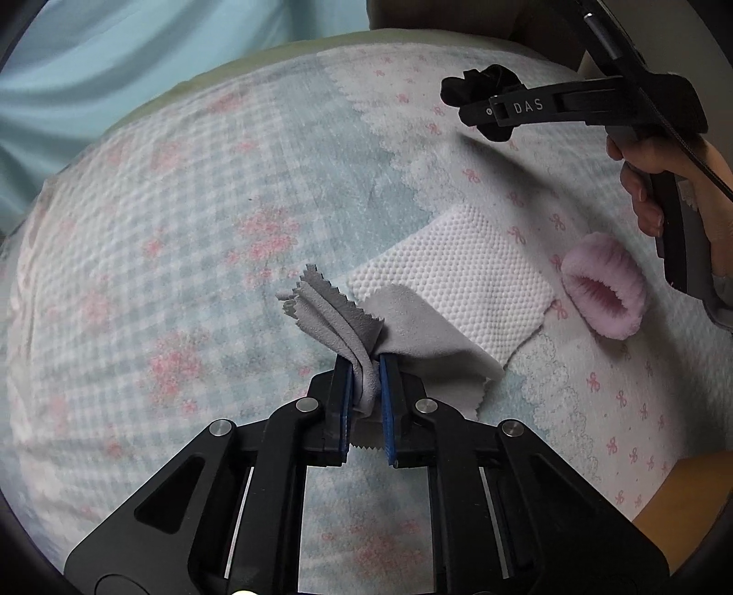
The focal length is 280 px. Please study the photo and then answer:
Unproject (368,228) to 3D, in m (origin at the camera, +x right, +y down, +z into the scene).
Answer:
(0.001, -0.034, 0.182)

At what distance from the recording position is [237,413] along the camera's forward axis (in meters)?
0.135

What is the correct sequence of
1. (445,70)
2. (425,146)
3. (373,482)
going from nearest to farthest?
(373,482) < (425,146) < (445,70)

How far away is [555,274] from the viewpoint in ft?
0.563

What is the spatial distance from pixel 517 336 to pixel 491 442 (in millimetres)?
110

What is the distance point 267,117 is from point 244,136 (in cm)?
3.2

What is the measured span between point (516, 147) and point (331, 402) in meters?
0.266

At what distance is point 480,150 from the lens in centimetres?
21.6

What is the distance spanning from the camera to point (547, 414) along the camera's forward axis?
0.444 feet

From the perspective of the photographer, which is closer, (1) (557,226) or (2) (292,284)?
(2) (292,284)

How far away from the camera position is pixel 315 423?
0.072m

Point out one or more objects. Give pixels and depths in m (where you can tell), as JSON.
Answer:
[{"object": "bed cover", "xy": [183, 229], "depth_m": 0.180}, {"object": "white textured cloth", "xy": [463, 270], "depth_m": 0.167}, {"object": "pink fluffy ring", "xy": [605, 293]}]

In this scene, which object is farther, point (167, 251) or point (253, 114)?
point (253, 114)

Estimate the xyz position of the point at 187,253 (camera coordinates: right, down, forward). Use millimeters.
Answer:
(-129, -19, 172)

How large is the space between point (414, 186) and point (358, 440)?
0.551 feet

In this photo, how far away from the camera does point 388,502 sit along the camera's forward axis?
0.119 m

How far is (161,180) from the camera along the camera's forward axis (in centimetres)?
20.1

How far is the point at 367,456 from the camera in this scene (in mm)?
129
